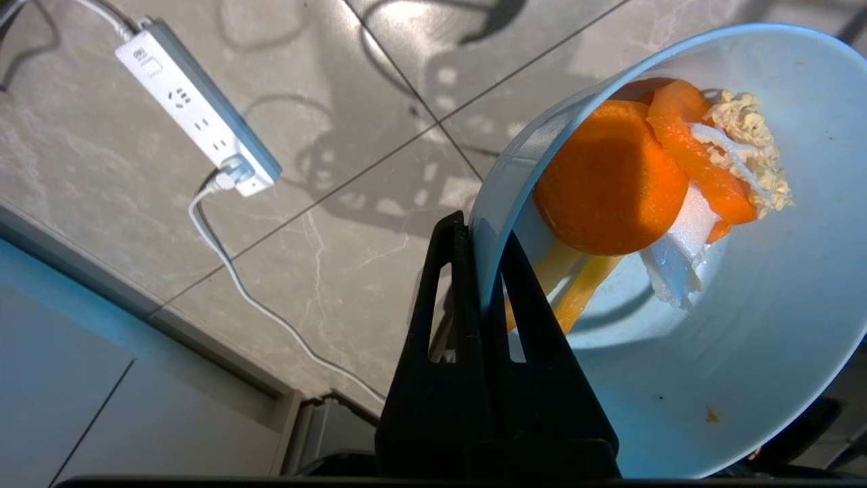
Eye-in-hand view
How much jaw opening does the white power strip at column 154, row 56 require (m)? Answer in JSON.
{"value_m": 0.064}
